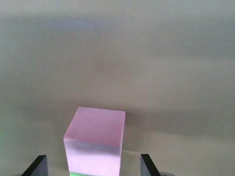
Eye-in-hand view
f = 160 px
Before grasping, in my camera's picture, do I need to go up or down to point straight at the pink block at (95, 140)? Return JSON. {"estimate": "up"}
